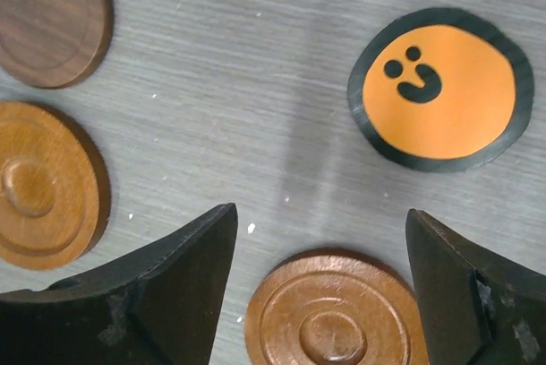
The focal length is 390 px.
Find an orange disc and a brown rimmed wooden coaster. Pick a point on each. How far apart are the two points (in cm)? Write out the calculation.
Orange disc: pixel (440, 90), depth ≈ 19.7 cm
Brown rimmed wooden coaster: pixel (332, 327), depth ≈ 22.7 cm
Difference across the image ≈ 14.4 cm
Depth difference = 22.7 − 19.7 = 3.0 cm
Distance = √(difference across the image² + depth difference²) = √(14.4² + 3.0²) = 14.7 cm
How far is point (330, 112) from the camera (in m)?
0.21
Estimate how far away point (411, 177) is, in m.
0.21
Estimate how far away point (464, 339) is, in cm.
8.8
